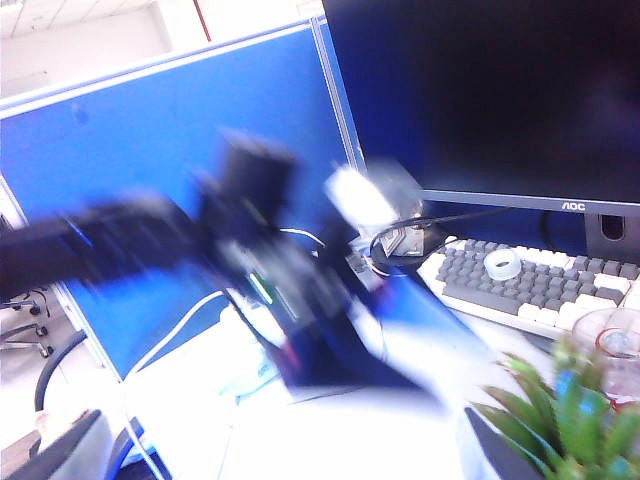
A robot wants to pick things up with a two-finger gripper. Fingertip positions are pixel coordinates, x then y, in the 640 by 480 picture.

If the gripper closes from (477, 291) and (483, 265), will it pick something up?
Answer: No

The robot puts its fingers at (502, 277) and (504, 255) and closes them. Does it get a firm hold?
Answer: Yes

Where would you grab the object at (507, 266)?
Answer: [[476, 269], [532, 264]]

